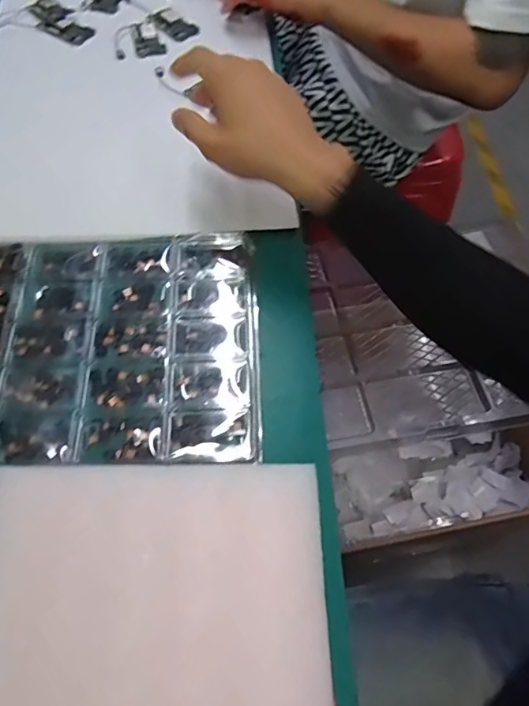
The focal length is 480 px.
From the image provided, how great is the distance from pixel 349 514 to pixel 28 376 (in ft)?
2.242

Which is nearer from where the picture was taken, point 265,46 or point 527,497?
point 265,46

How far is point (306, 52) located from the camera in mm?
824

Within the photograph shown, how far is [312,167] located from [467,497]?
71.8 cm

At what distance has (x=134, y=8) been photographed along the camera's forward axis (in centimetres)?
65.0

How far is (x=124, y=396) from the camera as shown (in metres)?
0.374

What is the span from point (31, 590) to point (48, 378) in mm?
154

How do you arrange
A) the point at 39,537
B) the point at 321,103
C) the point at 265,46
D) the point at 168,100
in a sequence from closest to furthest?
the point at 39,537
the point at 168,100
the point at 265,46
the point at 321,103

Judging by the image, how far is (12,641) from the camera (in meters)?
0.282

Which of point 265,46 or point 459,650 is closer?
point 459,650

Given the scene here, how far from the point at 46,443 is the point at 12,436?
0.025m

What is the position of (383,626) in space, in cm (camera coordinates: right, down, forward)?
(9.8, 22.5, 39.3)

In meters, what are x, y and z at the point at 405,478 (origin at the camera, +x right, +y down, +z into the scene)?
(0.260, 0.233, 0.881)

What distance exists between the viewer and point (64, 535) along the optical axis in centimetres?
31.1

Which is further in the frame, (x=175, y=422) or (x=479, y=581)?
(x=479, y=581)

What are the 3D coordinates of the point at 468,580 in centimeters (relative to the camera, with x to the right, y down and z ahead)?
(20.9, 23.4, 48.9)

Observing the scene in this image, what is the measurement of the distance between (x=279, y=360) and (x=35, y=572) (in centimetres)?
22.4

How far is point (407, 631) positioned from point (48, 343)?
37.9 cm

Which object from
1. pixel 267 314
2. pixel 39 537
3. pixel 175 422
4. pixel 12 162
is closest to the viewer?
pixel 39 537

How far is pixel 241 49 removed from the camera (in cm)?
61.5

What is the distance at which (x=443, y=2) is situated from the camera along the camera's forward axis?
630 mm

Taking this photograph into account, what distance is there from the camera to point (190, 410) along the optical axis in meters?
0.369

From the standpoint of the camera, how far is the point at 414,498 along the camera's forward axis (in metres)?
0.858
